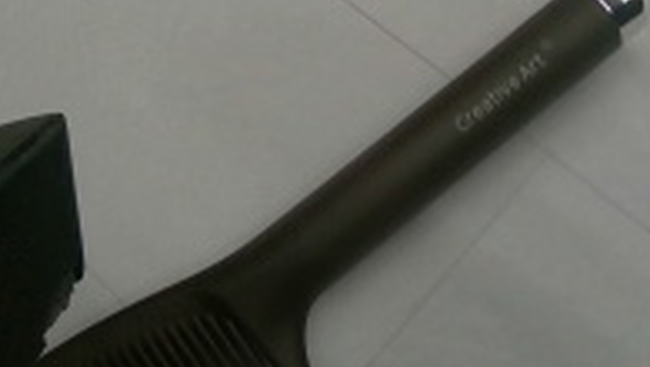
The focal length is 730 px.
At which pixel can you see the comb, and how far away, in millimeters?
(328, 255), 159 millimeters

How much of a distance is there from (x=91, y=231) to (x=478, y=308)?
93 millimetres

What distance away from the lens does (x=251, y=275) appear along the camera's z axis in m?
0.16

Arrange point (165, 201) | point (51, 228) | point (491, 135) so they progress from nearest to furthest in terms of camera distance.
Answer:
point (51, 228) < point (491, 135) < point (165, 201)

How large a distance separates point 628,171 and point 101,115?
13.1 centimetres

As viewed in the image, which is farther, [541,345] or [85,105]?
[85,105]

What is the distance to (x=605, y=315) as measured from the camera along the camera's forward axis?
161 millimetres

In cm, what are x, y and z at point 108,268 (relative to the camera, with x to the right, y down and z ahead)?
(-5.1, 2.0, 17.8)

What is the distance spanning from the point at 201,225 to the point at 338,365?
4.6 cm

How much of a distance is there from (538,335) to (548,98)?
0.05 metres

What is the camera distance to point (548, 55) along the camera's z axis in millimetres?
158

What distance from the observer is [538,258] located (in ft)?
0.55

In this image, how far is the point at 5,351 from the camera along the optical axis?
79mm

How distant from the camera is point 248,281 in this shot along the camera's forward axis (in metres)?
0.16

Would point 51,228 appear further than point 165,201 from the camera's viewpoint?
No

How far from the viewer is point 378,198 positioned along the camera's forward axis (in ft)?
0.52

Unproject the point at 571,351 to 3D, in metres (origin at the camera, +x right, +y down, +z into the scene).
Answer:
(0.054, 0.037, 0.161)

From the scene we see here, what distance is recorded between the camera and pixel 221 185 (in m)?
0.18
